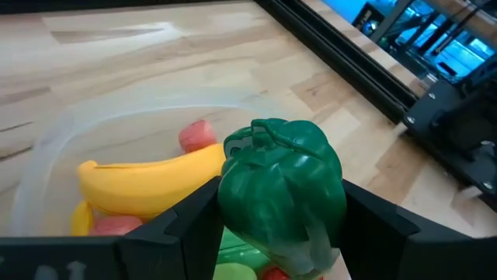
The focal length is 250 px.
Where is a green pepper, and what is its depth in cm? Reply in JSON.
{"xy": [283, 190], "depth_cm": 7.9}
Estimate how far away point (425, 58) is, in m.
2.532
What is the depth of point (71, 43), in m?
0.233
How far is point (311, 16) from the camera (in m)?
0.430
